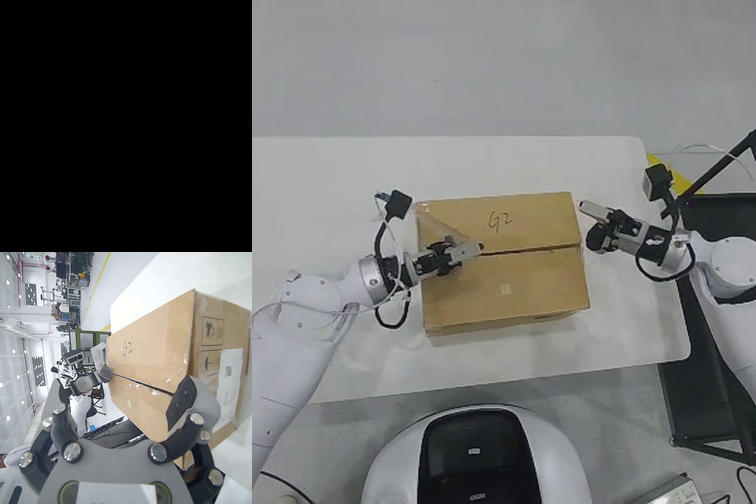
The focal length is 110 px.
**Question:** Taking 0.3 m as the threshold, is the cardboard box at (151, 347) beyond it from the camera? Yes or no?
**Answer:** No

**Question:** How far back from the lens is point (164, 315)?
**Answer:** 0.16 m

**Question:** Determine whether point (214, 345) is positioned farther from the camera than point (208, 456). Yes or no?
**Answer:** Yes

